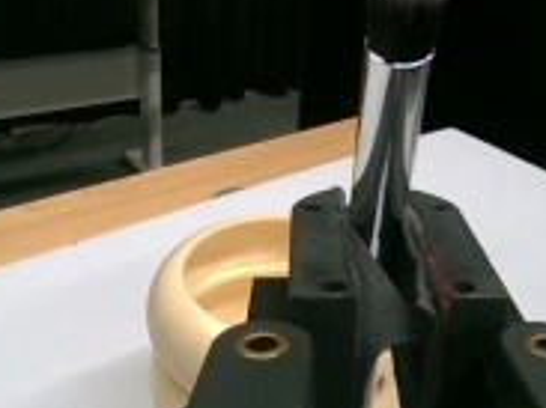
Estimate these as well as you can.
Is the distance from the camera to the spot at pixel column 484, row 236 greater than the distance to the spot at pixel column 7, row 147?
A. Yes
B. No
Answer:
B
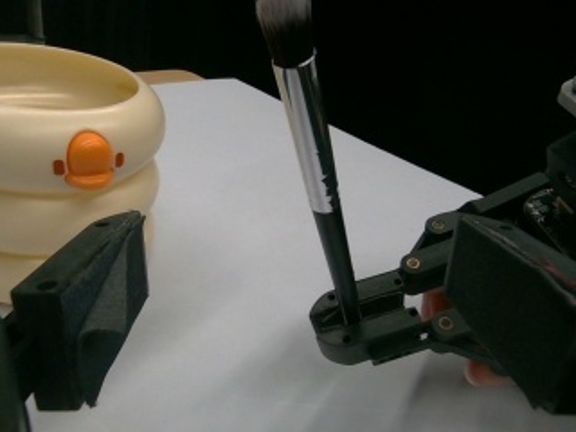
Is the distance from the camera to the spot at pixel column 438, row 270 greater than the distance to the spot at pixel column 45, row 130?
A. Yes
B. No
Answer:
A
